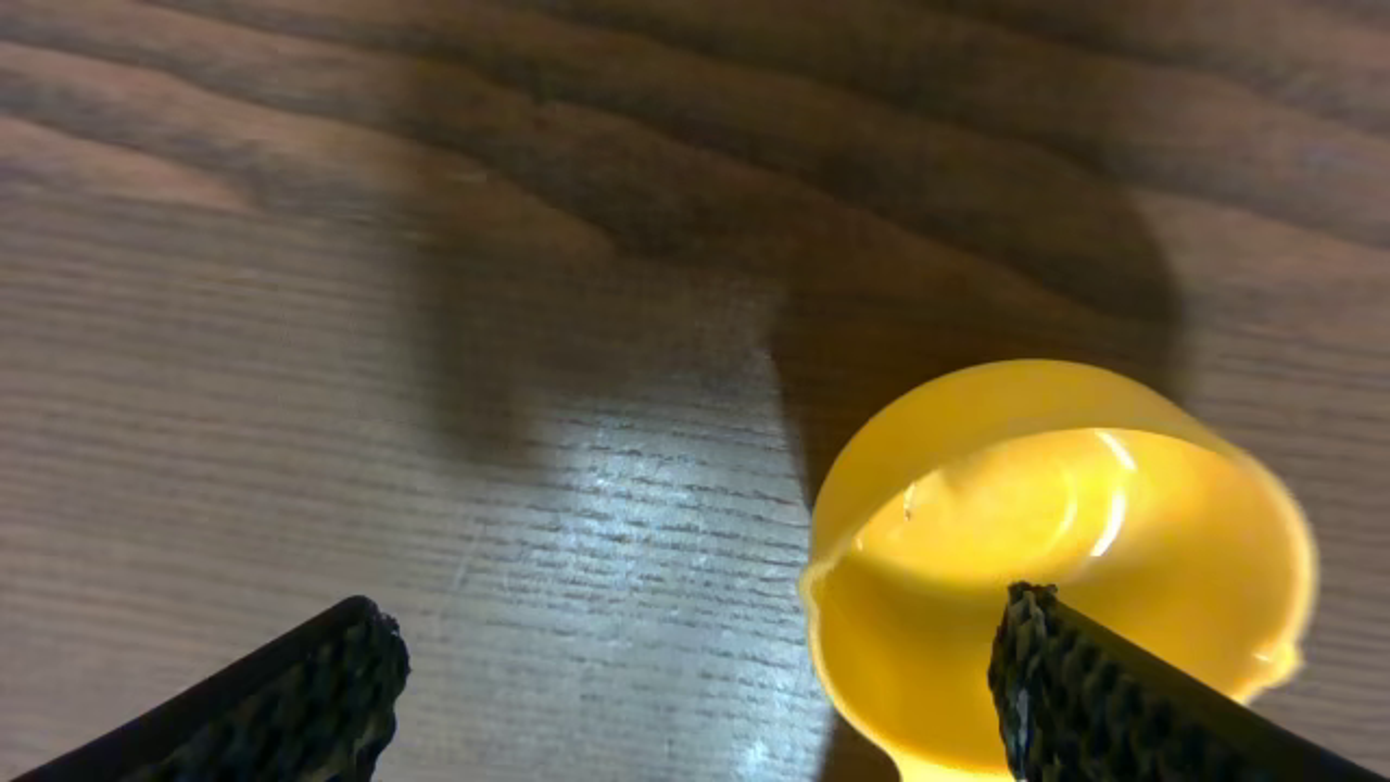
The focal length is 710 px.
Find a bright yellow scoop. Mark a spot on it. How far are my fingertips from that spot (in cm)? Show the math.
Where the fingertips would meet: at (693, 642), depth ≈ 9.5 cm
Bright yellow scoop: at (1030, 474), depth ≈ 11.6 cm
Forward = object depth − fingertip depth = 11.6 − 9.5 = 2.1 cm
Right of the fingertips ≈ 5.5 cm
Down from the fingertips ≈ -2.0 cm
Total distance = √(forward² + right² + down²) = √(2.1² + 5.5² + (-2.0)²) = 6.2 cm
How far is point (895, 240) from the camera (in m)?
0.11
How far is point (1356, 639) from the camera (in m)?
0.13
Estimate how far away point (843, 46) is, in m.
0.10
